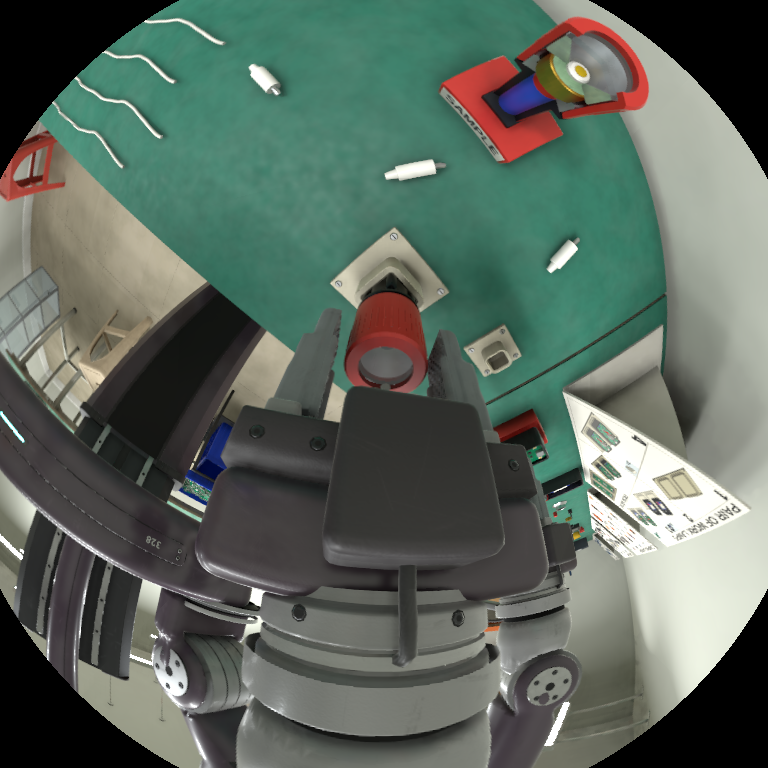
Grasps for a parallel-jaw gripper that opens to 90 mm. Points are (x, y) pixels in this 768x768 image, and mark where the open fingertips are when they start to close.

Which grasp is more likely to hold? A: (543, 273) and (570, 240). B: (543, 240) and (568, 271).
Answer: B

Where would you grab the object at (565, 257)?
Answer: [[551, 240], [569, 263]]

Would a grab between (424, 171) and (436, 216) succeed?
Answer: No

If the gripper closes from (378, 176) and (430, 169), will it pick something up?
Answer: No

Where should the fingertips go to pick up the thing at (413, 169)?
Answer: [[408, 150], [421, 190]]

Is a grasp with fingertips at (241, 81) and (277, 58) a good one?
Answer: Yes

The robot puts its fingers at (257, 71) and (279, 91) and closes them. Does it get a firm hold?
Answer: No

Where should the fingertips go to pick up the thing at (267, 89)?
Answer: [[250, 93], [286, 68]]

